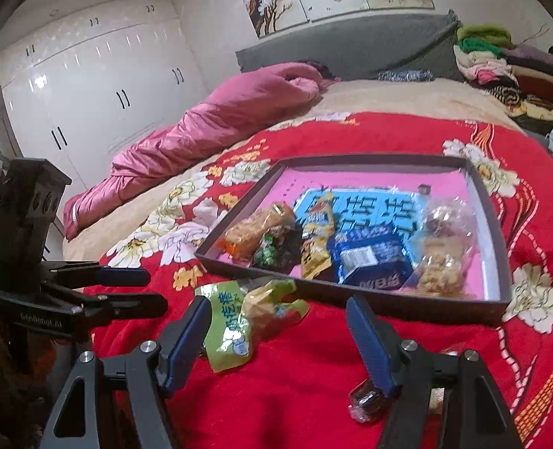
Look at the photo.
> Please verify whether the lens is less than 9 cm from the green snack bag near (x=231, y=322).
No.
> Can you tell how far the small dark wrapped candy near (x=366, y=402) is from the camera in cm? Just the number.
10.3
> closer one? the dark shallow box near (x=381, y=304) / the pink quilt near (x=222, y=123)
dark shallow box
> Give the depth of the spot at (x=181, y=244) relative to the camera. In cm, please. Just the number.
30.6
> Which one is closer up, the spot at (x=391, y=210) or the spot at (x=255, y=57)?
spot at (x=391, y=210)
